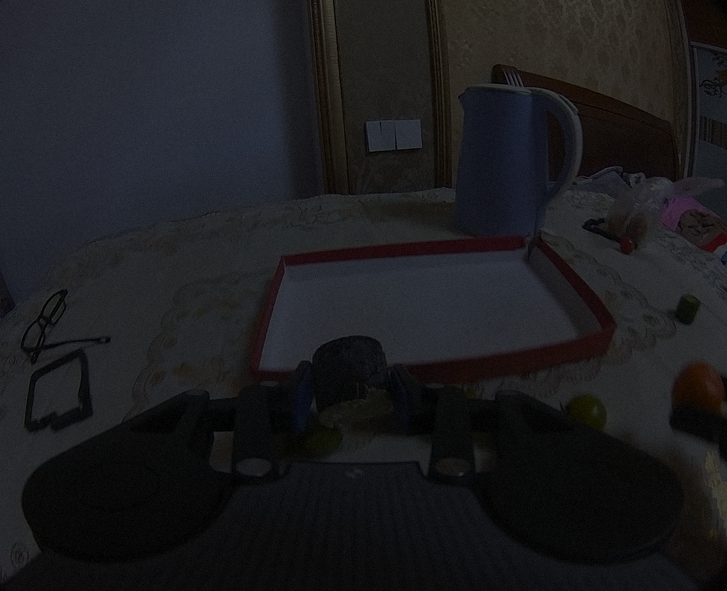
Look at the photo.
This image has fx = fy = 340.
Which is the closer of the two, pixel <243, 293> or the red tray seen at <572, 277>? red tray seen at <572, 277>
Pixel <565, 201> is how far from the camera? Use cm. 64.5
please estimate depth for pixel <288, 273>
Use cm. 39.5
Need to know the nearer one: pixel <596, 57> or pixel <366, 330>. pixel <366, 330>
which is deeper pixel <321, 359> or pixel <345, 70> pixel <345, 70>
